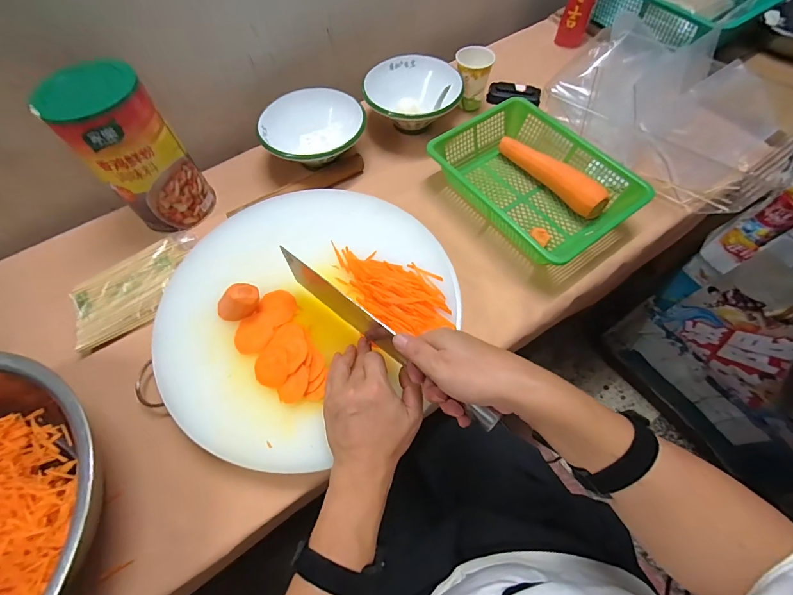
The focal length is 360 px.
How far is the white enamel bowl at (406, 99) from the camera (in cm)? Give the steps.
Edge pixels: (362, 94), (462, 94)
Physical size ≈ 19.4 cm
Size in the image = 462 - 362 = 100 px
Distance from the camera = focal length × physical size / size in the image = 360 × 19.4 / 100 = 69.8 cm
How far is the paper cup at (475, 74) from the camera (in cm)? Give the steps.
Edge pixels: (469, 45), (477, 110)
Physical size ≈ 13.0 cm
Size in the image = √((477 - 469)² + (110 - 45)²) = 65 px
Distance from the camera = focal length × physical size / size in the image = 360 × 13.0 / 65 = 72.0 cm
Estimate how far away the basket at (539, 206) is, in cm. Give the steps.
Edge pixels: (474, 116), (603, 234)
Physical size ≈ 29.6 cm
Size in the image = √((603 - 474)² + (234 - 116)²) = 175 px
Distance from the camera = focal length × physical size / size in the image = 360 × 29.6 / 175 = 60.9 cm
